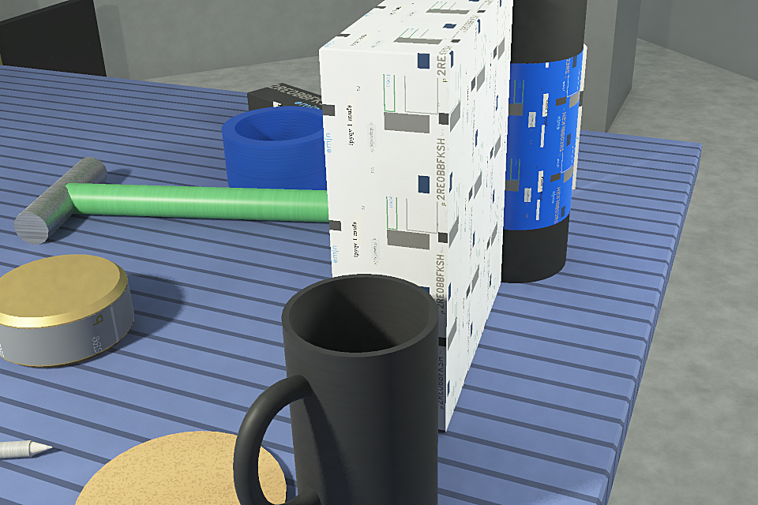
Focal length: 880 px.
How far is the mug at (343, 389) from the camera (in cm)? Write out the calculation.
Actual size ≈ 7.3 cm
Opposite edges: (266, 389), (438, 390)
Apparent size = √((438 − 266)² + (390 − 389)²) = 172 px
Distance = focal length × actual size / apparent size = 880 × 7.3 / 172 = 37.3 cm
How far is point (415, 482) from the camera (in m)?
0.378
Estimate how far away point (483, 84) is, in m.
0.447
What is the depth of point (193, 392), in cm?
49.5
